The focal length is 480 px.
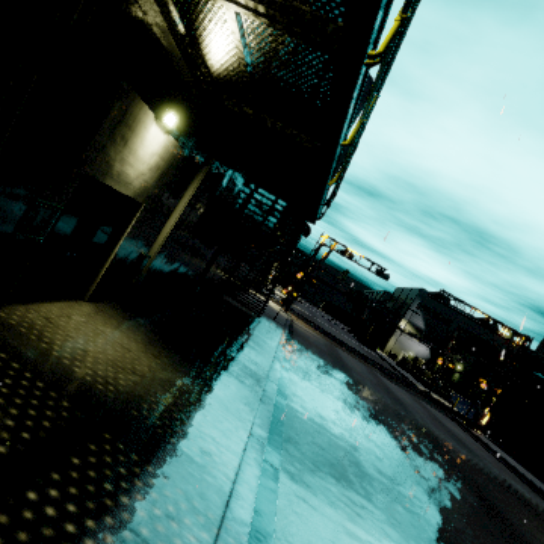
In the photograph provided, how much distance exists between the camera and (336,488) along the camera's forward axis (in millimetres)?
9853

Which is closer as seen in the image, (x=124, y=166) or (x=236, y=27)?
(x=236, y=27)

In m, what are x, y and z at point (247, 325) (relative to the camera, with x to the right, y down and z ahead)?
(-1.24, 2.23, 21.48)

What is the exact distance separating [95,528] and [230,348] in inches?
414

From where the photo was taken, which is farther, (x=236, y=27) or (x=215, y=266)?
(x=215, y=266)

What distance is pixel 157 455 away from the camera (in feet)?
19.5

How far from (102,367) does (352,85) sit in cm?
534

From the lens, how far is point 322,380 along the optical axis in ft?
71.4

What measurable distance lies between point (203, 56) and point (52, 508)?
6478 millimetres

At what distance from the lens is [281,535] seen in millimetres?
6790

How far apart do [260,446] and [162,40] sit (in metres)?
6.68

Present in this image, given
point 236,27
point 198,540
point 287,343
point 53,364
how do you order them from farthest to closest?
1. point 287,343
2. point 53,364
3. point 236,27
4. point 198,540

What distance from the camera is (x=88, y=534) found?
4.02m

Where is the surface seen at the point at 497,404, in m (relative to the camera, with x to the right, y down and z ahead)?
(19.17, 11.15, 47.58)

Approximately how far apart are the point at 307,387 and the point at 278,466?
920cm

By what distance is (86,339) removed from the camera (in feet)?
26.1

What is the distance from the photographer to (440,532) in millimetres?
11465

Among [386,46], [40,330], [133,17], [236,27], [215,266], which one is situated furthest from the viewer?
[215,266]

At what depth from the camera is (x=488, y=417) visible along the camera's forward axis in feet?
153

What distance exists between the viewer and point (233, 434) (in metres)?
8.22

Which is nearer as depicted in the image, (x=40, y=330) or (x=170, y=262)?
(x=40, y=330)

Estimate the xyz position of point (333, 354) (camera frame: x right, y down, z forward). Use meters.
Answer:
(4.02, 5.66, 36.54)

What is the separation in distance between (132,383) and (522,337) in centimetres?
4327
